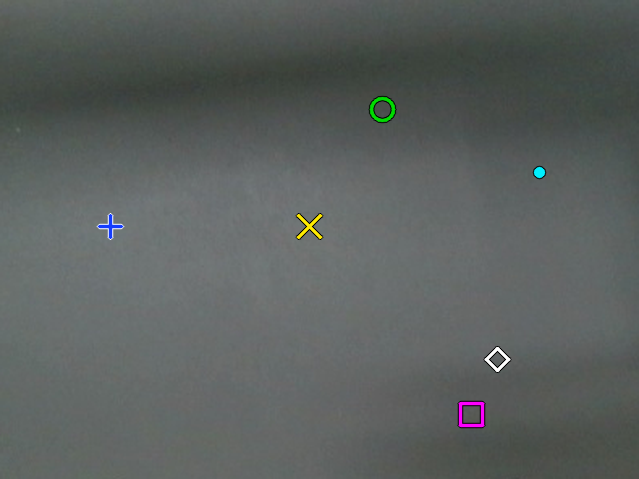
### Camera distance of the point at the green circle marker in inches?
Approximately 23.6 in.

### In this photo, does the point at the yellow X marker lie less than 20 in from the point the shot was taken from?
No.

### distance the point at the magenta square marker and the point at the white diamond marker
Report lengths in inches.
Approximately 2.3 in.

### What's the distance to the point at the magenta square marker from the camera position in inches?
Approximately 22.9 in.

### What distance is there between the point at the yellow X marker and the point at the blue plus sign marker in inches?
Approximately 7.6 in.

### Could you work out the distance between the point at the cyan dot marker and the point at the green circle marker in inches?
Approximately 6.2 in.

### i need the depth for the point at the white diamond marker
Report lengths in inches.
Approximately 22.9 in.

